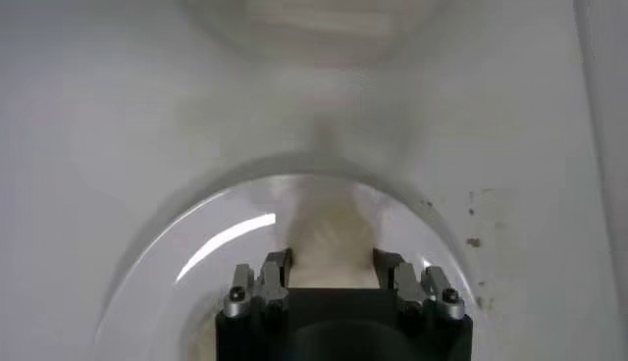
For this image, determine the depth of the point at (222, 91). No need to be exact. 31cm
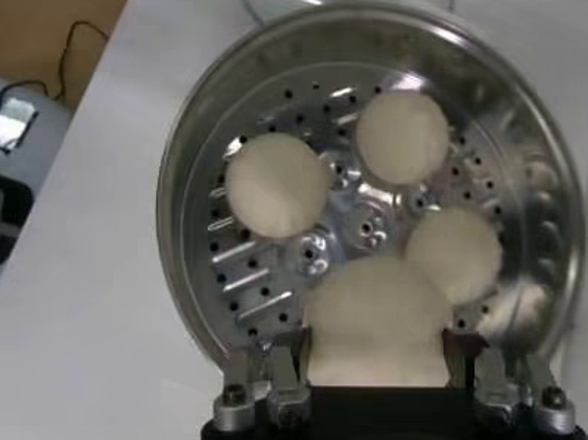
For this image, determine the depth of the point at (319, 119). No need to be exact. 38cm
